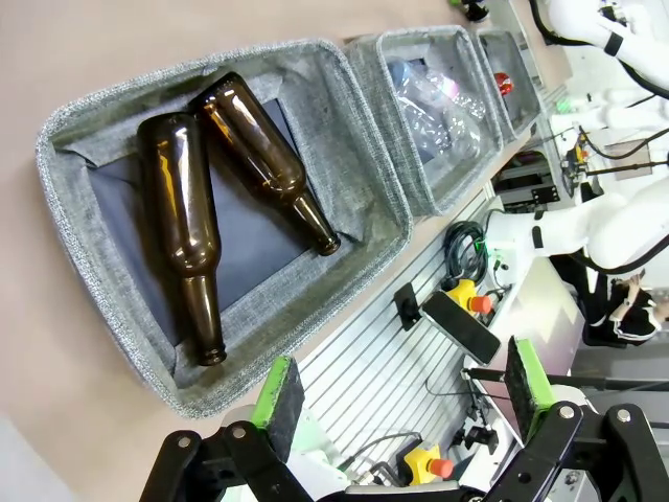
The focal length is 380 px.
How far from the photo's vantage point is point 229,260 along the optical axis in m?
0.335

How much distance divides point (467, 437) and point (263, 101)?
837 mm

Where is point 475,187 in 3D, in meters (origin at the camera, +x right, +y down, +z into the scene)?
(0.264, -0.129, 0.672)

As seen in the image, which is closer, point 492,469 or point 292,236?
point 292,236

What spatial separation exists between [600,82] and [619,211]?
6.318ft

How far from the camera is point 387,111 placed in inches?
14.74

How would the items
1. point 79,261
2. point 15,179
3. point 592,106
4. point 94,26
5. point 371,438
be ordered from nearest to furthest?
point 79,261, point 15,179, point 94,26, point 371,438, point 592,106

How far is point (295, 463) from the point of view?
0.474 meters

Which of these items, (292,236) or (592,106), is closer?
(292,236)

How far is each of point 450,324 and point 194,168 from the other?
1.730ft

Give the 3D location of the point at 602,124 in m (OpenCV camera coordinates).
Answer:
(1.204, -0.591, 1.328)

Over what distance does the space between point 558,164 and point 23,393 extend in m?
1.657

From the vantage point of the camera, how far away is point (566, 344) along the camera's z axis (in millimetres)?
1117

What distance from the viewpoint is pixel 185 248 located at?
26.3 centimetres

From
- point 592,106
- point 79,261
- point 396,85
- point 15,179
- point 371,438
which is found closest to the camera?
point 79,261

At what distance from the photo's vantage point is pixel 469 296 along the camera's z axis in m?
0.789

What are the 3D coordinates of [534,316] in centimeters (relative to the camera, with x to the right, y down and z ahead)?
(58.2, 17.4, 99.0)

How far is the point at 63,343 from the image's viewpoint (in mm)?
235

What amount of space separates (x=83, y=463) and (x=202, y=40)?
0.406 meters

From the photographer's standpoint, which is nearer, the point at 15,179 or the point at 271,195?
the point at 15,179

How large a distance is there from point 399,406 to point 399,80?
0.601m

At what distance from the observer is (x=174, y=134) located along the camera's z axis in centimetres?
24.9

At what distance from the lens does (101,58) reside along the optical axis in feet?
0.837
